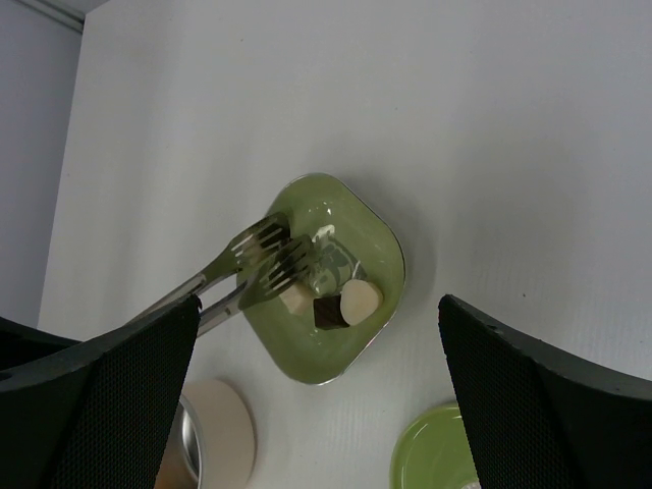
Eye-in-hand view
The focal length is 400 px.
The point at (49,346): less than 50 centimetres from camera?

yep

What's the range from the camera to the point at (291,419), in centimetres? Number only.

34.8

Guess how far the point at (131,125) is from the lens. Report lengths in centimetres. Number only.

57.2

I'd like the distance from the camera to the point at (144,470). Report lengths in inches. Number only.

4.1

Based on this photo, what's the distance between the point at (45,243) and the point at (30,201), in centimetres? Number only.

8.3

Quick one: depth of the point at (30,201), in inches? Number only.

28.6

